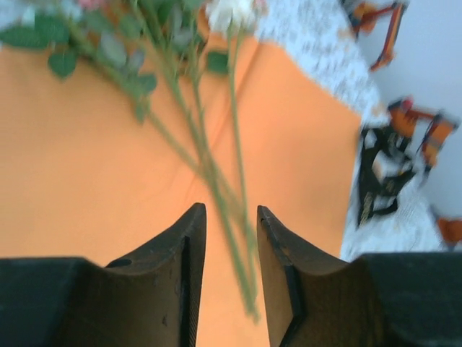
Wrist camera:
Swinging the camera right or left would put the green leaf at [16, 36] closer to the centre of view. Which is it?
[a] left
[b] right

a

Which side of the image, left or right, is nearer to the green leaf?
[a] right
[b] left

b

